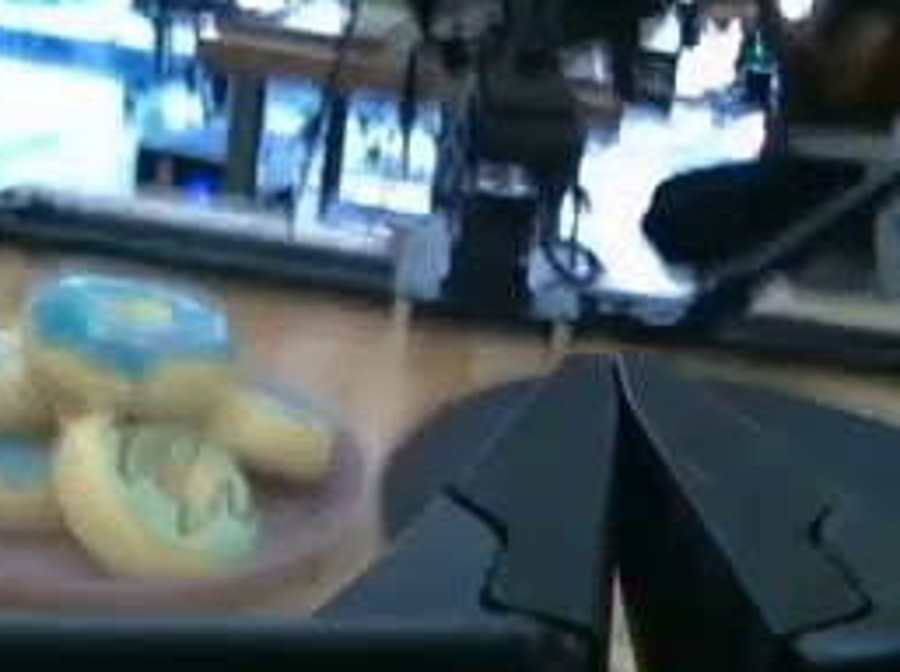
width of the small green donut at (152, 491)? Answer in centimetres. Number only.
7.1
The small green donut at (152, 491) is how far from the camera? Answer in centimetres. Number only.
40.2
